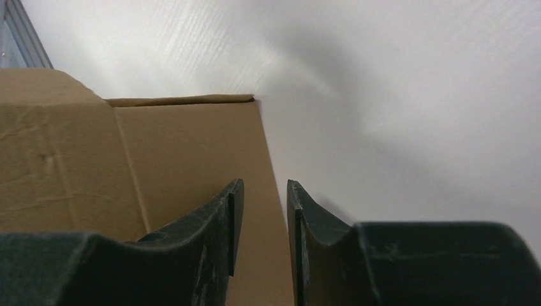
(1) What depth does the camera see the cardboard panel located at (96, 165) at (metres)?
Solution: 0.112 m
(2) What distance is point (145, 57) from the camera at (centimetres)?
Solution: 25.7 cm
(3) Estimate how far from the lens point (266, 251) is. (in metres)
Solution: 0.170 m
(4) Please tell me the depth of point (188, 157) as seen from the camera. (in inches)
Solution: 5.6 in
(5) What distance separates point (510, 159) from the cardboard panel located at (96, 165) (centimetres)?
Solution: 17.1 cm
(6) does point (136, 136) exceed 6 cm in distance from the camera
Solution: yes
